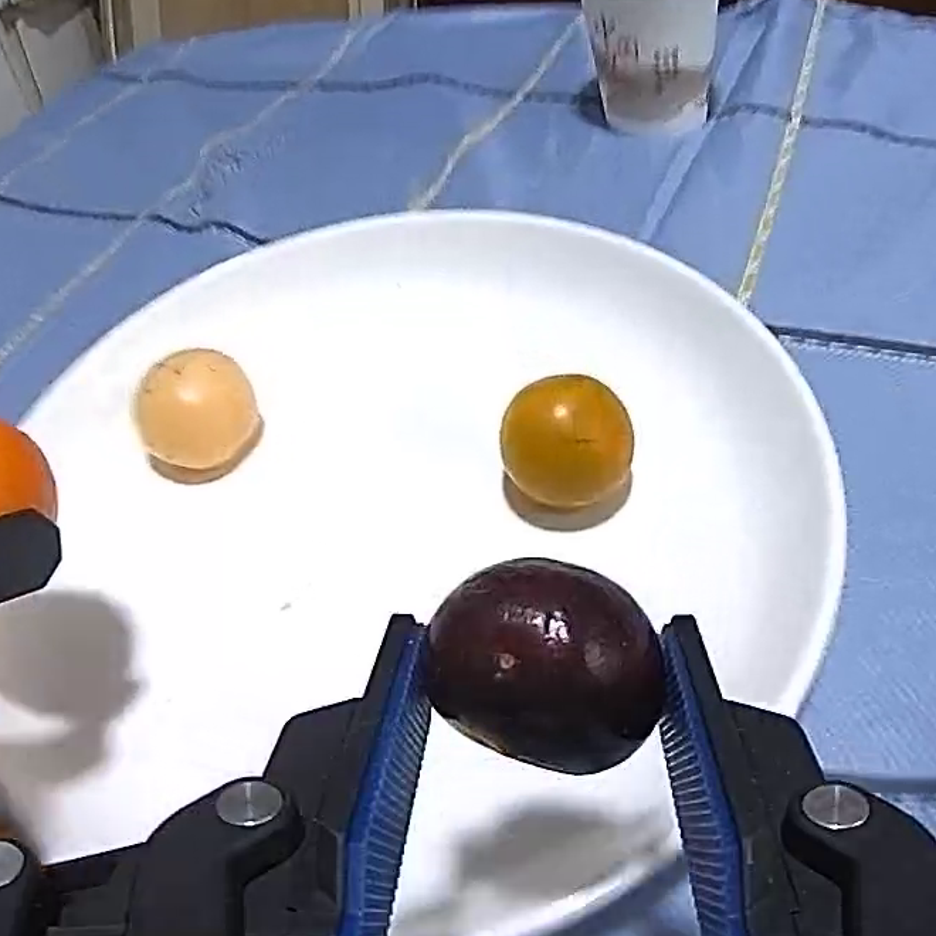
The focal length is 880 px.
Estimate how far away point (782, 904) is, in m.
0.06
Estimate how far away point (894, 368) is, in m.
0.29
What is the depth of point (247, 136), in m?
0.47
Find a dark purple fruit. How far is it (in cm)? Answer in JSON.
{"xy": [543, 667], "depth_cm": 10.3}
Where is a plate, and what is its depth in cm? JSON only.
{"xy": [197, 616], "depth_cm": 23.7}
